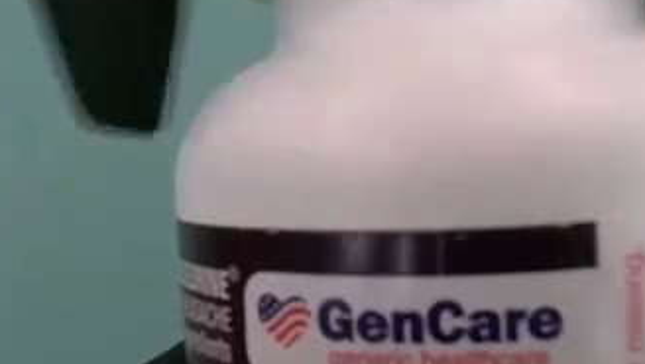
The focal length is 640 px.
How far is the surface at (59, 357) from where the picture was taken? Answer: 18.4 centimeters
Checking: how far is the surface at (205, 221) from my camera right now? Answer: 5.8 centimeters
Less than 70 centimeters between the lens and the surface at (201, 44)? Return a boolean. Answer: True
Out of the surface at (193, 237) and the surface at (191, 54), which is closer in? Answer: The surface at (193, 237)
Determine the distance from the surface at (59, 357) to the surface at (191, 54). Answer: 16.7 centimeters
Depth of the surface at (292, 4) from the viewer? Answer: 6.2 centimeters
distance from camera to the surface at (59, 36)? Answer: 7.2 centimeters
